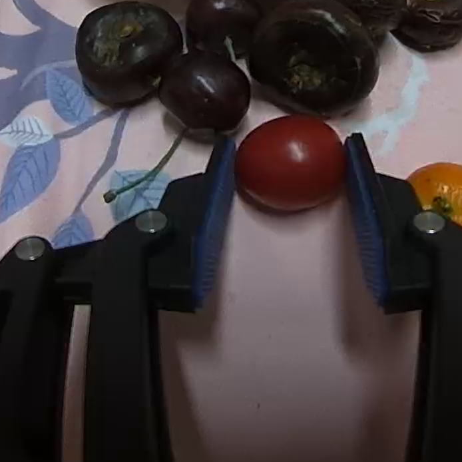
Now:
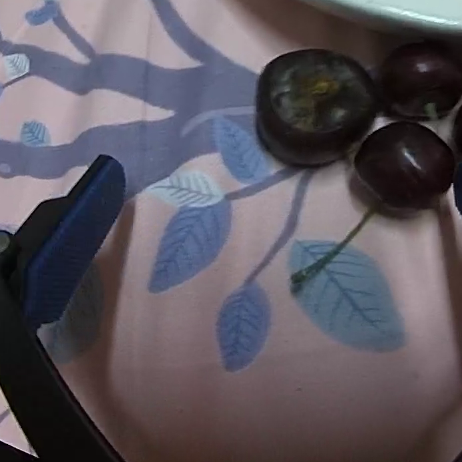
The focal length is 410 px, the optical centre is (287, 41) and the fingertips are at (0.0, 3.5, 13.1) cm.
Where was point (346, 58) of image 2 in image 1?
[153, 7]
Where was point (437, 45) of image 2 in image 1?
out of view
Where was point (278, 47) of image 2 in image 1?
[100, 4]
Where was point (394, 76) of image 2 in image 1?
[192, 16]
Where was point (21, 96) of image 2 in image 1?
out of view
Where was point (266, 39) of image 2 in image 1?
[95, 1]
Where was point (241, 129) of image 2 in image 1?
[69, 79]
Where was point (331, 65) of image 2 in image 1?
[137, 12]
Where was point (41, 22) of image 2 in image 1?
out of view
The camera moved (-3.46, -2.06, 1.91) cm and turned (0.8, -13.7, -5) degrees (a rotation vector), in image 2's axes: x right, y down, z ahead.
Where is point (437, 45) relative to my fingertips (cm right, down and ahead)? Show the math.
Same point in image 1: out of view, so can't triangulate
Depth ≈ 13.8 cm
Right of the camera ≈ 5.3 cm
Down from the camera ≈ 0.2 cm
From the fingertips = (right, down, depth) - fingertips = (5.3, 0.2, 13.8) - (0.0, 3.5, 13.1) = (5.3, -3.3, 0.7) cm
Is that point where the fingertips would close? no
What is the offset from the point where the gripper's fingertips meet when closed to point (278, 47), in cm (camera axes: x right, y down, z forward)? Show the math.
Same point in image 1: (100, 4)
Lens distortion: too large to triangulate
Depth ≈ 17.0 cm
Right of the camera = (x - centre x) * depth / focal length = (278 - 287) * 17.0 / 410 = -0.4 cm
Down from the camera = (y - centre y) * depth / focal length = (47 - 41) * 17.0 / 410 = 0.2 cm
From the fingertips = (right, down, depth) - fingertips = (-0.4, 0.2, 17.0) - (0.0, 3.5, 13.1) = (-0.4, -3.3, 3.9) cm
Is that point where the fingertips would close? no
